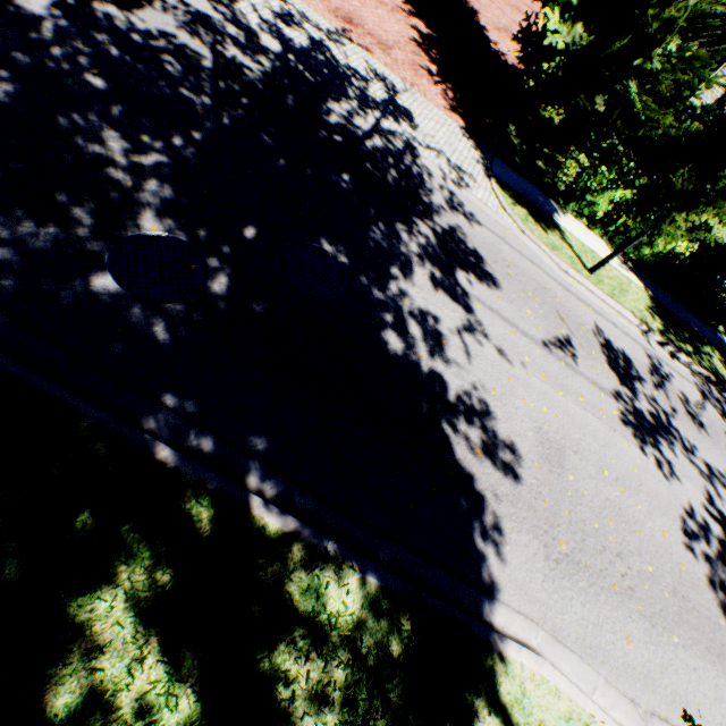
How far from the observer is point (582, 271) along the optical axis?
33.0 feet

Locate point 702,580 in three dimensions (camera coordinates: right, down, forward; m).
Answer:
(5.95, 3.81, 6.36)

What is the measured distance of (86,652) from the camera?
278 centimetres

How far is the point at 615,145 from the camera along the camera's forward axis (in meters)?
10.5

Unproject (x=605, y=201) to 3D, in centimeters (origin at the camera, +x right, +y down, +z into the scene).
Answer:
(729, -487, 1093)

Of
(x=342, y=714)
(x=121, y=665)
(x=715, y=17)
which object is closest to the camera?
(x=121, y=665)

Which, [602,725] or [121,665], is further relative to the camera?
[602,725]

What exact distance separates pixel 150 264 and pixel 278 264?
1.71 metres

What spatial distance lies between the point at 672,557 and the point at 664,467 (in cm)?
189

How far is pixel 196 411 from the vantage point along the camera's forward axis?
13.3 ft

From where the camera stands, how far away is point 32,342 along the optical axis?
3.69 meters

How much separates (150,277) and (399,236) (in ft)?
15.0

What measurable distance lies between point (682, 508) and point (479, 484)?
501 centimetres

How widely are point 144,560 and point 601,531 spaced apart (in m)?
6.43

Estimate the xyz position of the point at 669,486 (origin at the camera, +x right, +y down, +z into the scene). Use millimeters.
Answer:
(6135, 2461, 7258)

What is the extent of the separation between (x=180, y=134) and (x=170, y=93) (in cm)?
105

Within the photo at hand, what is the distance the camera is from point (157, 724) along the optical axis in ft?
9.08

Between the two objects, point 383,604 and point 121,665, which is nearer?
point 121,665

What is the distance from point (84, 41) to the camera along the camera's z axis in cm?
599

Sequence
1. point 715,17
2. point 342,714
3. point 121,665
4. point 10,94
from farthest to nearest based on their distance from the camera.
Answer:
point 715,17 → point 10,94 → point 342,714 → point 121,665

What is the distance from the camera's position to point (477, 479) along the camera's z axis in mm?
5297

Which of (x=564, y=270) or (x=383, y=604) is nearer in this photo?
(x=383, y=604)

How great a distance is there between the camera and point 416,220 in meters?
7.80
